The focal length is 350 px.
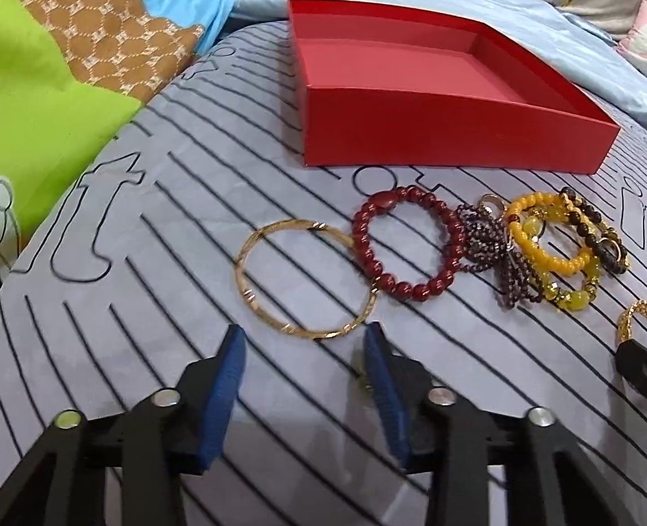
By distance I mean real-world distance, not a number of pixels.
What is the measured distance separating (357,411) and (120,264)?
12.0 centimetres

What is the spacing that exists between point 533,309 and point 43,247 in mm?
251

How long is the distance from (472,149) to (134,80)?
280 millimetres

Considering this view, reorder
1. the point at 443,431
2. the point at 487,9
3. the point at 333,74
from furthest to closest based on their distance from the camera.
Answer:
1. the point at 487,9
2. the point at 333,74
3. the point at 443,431

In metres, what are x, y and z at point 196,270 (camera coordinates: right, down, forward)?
(-0.055, 0.004, 0.143)

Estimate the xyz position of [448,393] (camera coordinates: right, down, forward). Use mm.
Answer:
(31, 33, 78)

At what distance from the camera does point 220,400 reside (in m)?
0.084

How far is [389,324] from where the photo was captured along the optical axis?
0.449 ft

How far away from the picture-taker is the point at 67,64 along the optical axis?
20.0cm

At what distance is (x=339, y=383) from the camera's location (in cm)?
12.1

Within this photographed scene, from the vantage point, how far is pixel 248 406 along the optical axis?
0.113 m

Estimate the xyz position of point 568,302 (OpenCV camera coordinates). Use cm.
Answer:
(12.4, 2.2, 14.2)

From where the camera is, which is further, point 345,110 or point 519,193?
point 519,193

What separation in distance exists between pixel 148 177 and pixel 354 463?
17.5cm

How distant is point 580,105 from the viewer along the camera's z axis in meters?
0.210

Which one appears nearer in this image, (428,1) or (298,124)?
(298,124)

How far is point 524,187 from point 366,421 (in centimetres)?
17.6

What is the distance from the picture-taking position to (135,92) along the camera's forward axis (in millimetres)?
238

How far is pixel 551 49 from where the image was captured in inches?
13.98

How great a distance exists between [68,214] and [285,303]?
13.5 centimetres

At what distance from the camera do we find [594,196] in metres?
0.200

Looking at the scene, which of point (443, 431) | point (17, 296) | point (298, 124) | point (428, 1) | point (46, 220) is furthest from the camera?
point (428, 1)

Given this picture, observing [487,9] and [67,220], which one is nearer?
[67,220]
